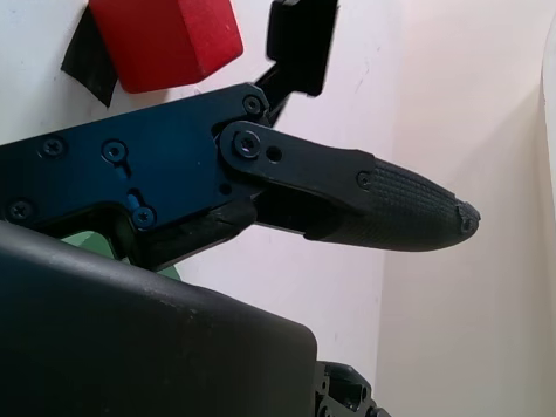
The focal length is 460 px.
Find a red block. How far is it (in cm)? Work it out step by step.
Position in the image: (169, 27)
Opposite edges: (108, 49), (232, 11)
Size in pixels = √((232 - 108)² + (49 - 11)²) = 130 px
Physical size ≈ 6.0 cm
Distance = focal length × physical size / size in pixels = 460 × 6.0 / 130 = 21.2 cm
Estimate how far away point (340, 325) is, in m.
0.499
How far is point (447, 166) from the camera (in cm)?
84.5
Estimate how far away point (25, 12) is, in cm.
18.5
